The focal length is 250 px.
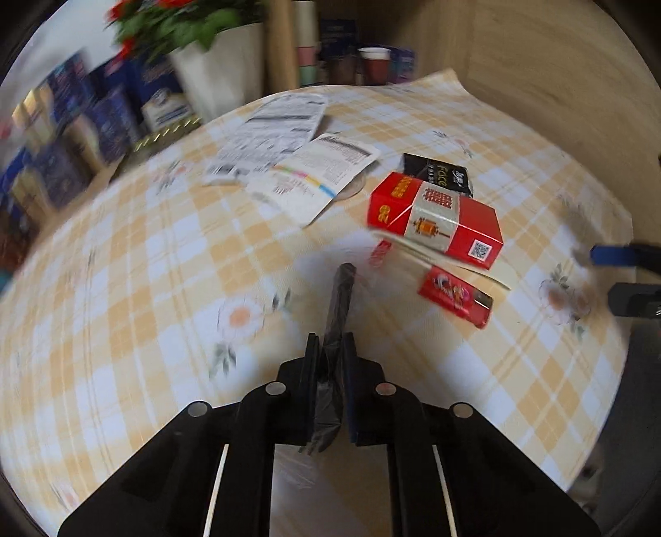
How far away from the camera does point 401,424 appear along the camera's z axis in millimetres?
60

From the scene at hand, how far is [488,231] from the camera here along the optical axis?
133mm

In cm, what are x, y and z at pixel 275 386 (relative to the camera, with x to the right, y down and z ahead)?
(-1.8, 3.8, 7.8)

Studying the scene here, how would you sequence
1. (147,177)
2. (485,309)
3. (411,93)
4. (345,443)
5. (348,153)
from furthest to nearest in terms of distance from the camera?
(411,93) > (147,177) > (348,153) > (485,309) > (345,443)

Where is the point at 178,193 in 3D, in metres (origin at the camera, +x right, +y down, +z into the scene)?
(-0.157, -0.085, 0.222)

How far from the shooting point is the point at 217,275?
0.16 m

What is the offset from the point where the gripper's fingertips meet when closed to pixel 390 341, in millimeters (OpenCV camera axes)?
(34, 2, 1)

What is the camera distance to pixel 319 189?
185 millimetres

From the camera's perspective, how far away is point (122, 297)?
15.2 cm

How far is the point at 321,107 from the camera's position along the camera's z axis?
0.833ft

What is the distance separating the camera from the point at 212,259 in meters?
0.17

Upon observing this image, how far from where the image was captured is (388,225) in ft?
0.52

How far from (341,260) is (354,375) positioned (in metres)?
0.09

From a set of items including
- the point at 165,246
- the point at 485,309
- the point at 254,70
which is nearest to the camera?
the point at 485,309

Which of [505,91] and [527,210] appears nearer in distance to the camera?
[527,210]

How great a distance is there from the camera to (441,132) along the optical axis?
0.928ft

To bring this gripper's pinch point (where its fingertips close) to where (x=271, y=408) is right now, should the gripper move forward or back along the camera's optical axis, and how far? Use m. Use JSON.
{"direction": "back", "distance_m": 0.062}

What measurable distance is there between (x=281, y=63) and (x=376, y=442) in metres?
0.50

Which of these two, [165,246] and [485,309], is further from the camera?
[165,246]

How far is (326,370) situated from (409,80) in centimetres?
75.3

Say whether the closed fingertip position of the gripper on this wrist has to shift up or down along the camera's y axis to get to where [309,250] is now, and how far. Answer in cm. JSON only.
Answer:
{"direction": "up", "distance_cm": 5.0}

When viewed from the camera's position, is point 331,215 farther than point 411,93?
No

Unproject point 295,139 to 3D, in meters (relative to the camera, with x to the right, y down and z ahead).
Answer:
(-0.035, -0.142, 0.239)

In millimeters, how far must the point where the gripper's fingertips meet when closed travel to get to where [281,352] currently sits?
26

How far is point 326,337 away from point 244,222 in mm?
114

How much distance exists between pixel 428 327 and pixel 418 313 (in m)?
0.01

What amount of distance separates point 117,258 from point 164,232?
5.8 cm
